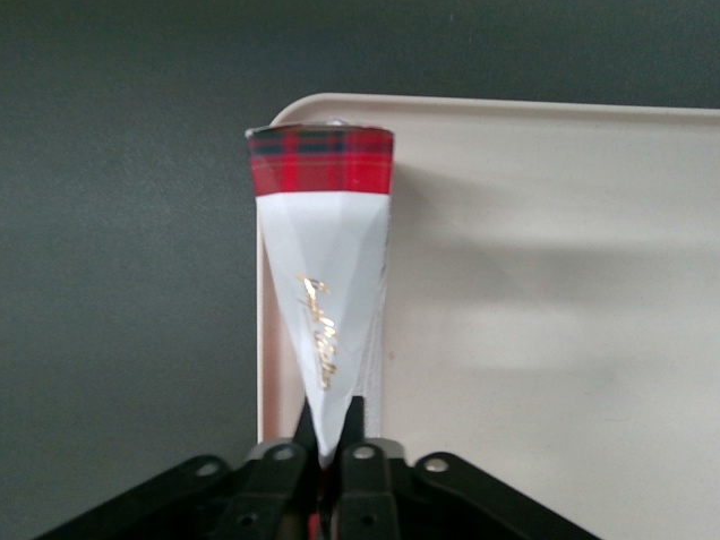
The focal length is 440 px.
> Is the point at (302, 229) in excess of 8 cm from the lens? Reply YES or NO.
YES
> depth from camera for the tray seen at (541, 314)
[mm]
228 mm
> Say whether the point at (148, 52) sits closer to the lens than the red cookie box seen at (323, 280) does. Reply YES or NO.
NO
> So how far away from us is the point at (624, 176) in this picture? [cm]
21.8 cm
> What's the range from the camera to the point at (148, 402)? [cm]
23.9 cm
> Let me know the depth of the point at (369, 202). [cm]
12.8 cm
